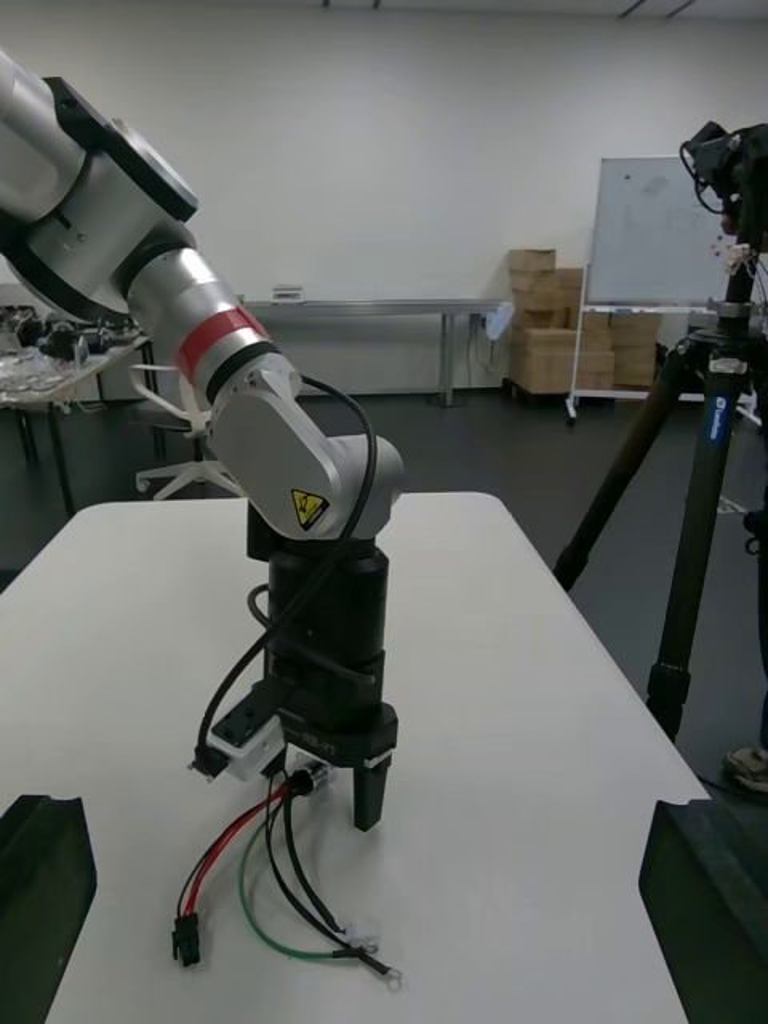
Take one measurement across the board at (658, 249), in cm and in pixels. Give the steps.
True size ≈ 93.3 cm
Endpoints: (658, 157), (658, 303)
Size in pixels = 303 - 157 = 146 px
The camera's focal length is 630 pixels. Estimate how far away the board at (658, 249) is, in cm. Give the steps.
Distance = focal length · true size / size in pixels = 630 · 93.3 / 146 = 402.6 cm
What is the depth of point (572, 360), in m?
4.94
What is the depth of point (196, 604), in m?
0.80
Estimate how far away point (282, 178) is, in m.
4.78
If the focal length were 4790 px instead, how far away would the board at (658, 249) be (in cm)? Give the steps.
Distance = focal length · true size / size in pixels = 4790 · 93.3 / 146 = 3061.0 cm
